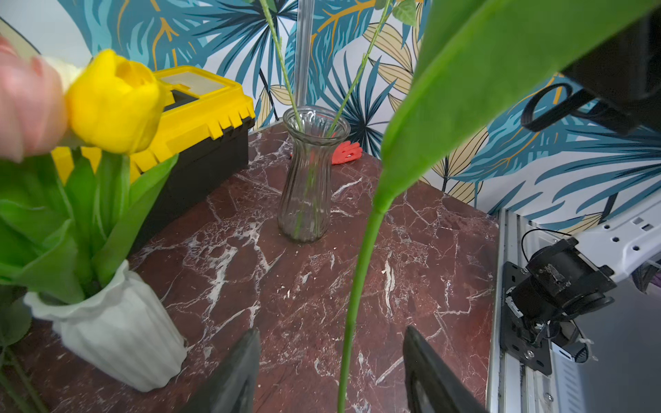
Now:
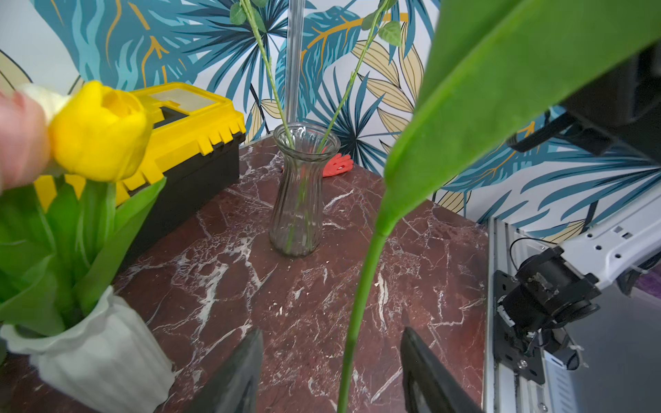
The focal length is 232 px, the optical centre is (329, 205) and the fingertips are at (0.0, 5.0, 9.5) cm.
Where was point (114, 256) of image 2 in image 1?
[129, 231]
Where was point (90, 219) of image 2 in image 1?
[106, 193]
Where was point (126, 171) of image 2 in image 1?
[140, 143]
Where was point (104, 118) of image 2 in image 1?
[118, 88]
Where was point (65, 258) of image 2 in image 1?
[83, 231]
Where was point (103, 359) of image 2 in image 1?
[121, 329]
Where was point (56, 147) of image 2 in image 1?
[73, 117]
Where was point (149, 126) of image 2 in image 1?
[163, 100]
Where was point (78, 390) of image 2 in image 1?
[98, 358]
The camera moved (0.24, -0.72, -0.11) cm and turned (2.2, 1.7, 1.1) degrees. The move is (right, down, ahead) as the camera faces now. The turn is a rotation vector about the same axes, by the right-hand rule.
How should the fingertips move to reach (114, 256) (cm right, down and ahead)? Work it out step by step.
Match in image 1: (129, 231)
Lens distortion: small
With the camera's turn undone = (129, 231) rotated by (-2.2, -1.7, -1.1) degrees = (116, 245)
Shift in y = 245 − 256 = -11 px
Pixels from centre = 245 − 205 = 40 px
Depth = (focal length × move down − pixels from centre × move ahead) / shift = (232 × (-0.72) − 40 × (-0.11)) / (-11) = (-167.04 − (-4.4)) / (-11) = -162.64 / (-11) = 14.8 cm
Right of the camera ≈ -13.9 cm
Down from the camera ≈ 3.1 cm
From the fingertips = (right, down, depth) − fingertips = (-13.9, 3.1, 14.8) − (0.0, 5.0, 9.5) = (-13.9, -1.9, 5.3) cm
Is that point where the fingertips would close? no
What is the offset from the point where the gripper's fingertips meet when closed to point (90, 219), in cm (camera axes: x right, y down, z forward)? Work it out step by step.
Match in image 1: (106, 193)
Lens distortion: small, but non-square pixels can throw off triangulation
Estimated depth ≈ 14.0 cm
Right of the camera = (x − centre x) × depth / focal length = (90 − 329) × 14.0 / 232 = -14.4 cm
Down from the camera = (y − centre y) × depth / focal length = (219 − 205) × 14.0 / 232 = 0.8 cm
From the fingertips = (right, down, depth) − fingertips = (-14.4, 0.8, 14.0) − (0.0, 5.0, 9.5) = (-14.4, -4.2, 4.5) cm
Is that point where the fingertips would close? no
